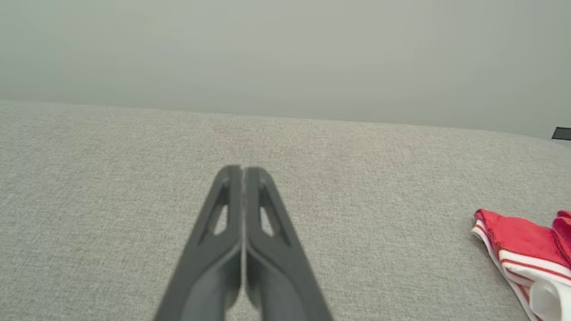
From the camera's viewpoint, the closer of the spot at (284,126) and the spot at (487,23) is the spot at (284,126).
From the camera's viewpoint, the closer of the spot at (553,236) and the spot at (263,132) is the spot at (553,236).
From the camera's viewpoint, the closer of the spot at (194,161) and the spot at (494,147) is the spot at (194,161).
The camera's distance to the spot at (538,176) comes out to 0.436 m.
